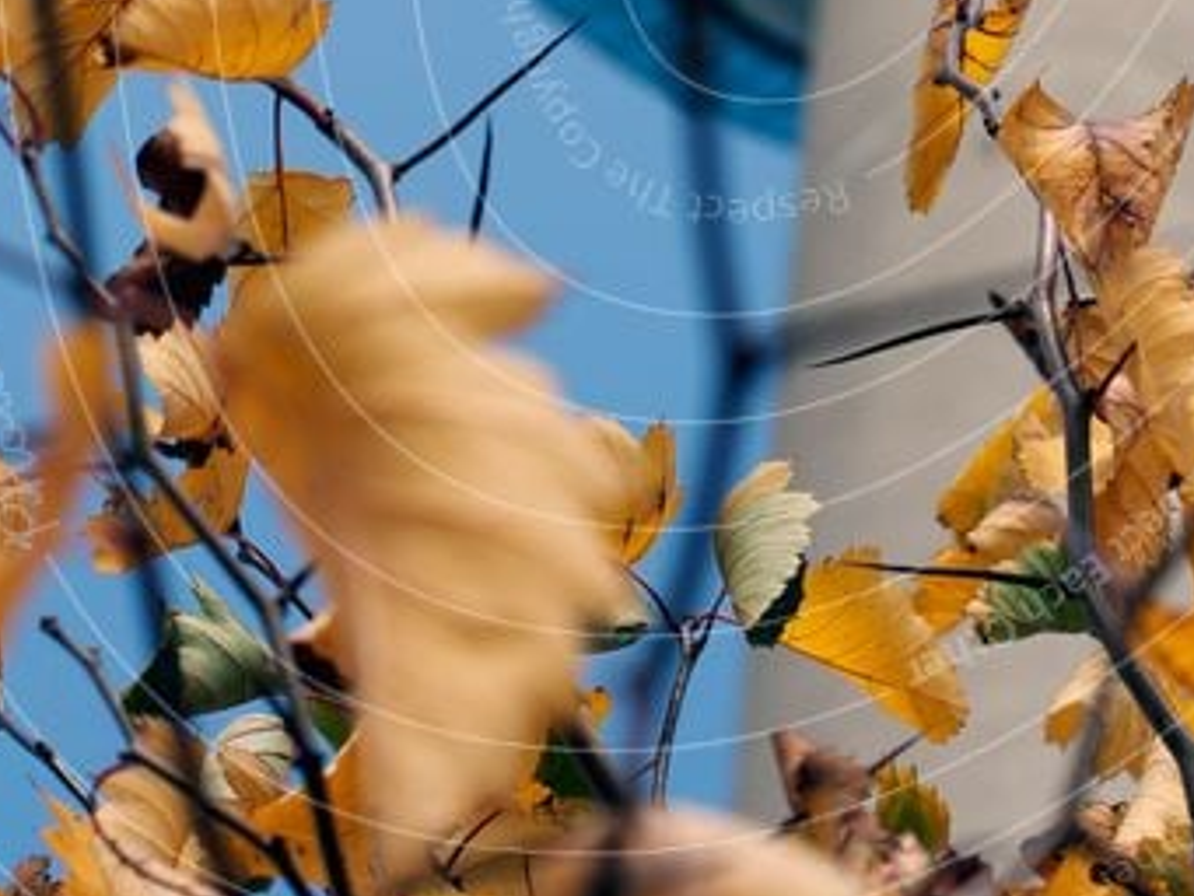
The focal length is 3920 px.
- To pick up the yellow leaf located at (428, 498), how wide is it across, in cm? Return JSON.
- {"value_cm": 3.5}
- From where this photo was taken, how far away is the yellow leaf located at (428, 498), in cm? Return JSON.
- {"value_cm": 43.1}
